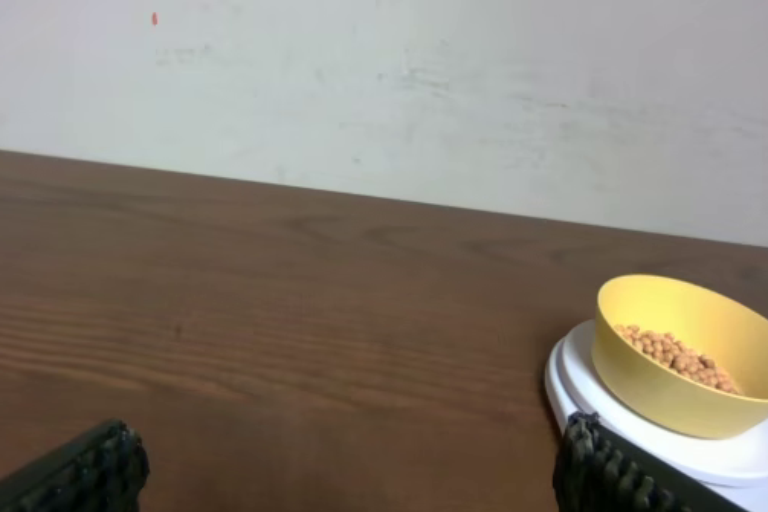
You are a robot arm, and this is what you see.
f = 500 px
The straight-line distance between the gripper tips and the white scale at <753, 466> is 0.295 meters.
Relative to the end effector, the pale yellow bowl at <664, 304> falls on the right.
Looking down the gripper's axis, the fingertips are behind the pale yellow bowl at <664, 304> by 0.237 meters.
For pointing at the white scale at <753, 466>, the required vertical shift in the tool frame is down.
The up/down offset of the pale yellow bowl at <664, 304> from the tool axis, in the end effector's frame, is 0.100 meters down.
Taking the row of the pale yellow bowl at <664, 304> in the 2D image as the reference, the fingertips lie below it.
